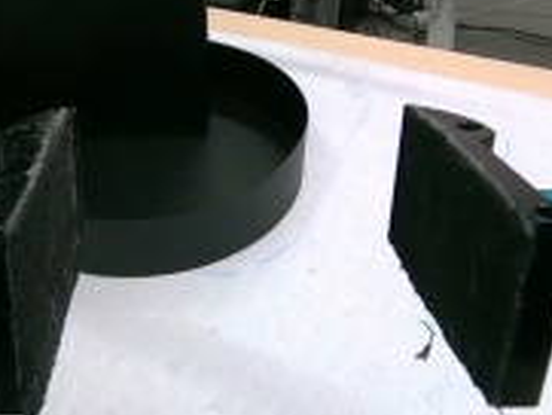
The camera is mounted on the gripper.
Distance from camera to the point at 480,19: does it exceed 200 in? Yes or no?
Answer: No.
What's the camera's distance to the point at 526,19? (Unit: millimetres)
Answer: 1973 mm.
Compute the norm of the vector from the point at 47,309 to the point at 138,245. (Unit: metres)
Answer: 0.155 m.
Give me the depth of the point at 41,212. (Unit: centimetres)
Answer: 8.9 cm.
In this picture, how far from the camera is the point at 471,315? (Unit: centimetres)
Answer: 9.7 cm.
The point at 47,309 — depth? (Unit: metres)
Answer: 0.092 m.
